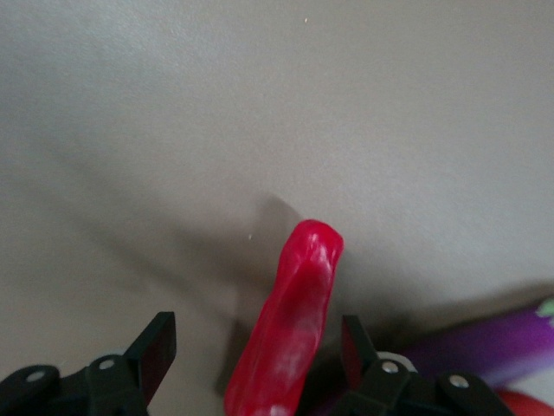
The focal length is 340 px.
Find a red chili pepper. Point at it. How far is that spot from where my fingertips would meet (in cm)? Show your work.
Where the fingertips would meet: at (258, 338), depth: about 16.4 cm
Red chili pepper: at (266, 385), depth: about 16.7 cm
Ahead = object depth - fingertip depth = 16.7 - 16.4 = 0.3 cm
Right of the fingertips: about 0.4 cm
Down from the fingertips: about 2.4 cm
Total distance = sqrt(ahead^2 + right^2 + down^2) = sqrt(0.3^2 + 0.4^2 + 2.4^2) = 2.5 cm
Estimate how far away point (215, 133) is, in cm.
18.4
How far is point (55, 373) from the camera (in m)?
0.10
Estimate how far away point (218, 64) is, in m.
0.18
